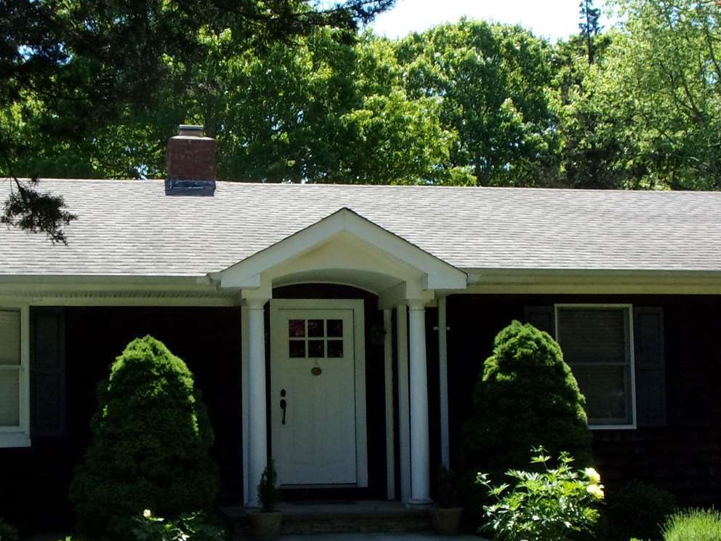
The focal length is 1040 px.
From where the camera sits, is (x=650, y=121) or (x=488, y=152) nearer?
(x=650, y=121)

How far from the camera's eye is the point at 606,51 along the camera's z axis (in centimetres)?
3699

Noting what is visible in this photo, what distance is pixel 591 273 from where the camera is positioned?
1069cm

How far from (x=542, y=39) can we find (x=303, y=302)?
98.3ft

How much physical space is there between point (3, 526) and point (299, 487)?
351 centimetres

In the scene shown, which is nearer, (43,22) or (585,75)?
(43,22)

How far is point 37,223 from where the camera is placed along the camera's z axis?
515 centimetres

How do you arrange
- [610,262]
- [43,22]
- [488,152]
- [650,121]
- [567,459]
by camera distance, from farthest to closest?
1. [488,152]
2. [650,121]
3. [610,262]
4. [567,459]
5. [43,22]

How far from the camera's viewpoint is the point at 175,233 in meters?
11.2

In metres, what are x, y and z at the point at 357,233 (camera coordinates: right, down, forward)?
(-0.04, -0.35, 9.88)

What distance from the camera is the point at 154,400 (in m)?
8.89

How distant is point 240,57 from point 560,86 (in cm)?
3504

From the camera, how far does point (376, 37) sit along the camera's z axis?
95.4ft

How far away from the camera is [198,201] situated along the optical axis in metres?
12.7

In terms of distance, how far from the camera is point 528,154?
35.2m

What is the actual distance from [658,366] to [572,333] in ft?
3.19

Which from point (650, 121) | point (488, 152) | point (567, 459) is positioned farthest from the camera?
point (488, 152)

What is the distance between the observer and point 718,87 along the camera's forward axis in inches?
1144

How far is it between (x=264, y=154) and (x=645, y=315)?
49.6ft

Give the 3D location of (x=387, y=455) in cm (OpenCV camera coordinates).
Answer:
(29, 202, 1125)

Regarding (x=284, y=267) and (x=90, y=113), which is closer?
(x=90, y=113)

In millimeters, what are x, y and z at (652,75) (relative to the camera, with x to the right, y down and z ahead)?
(7759, -5172, 28851)

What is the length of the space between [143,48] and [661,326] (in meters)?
7.89
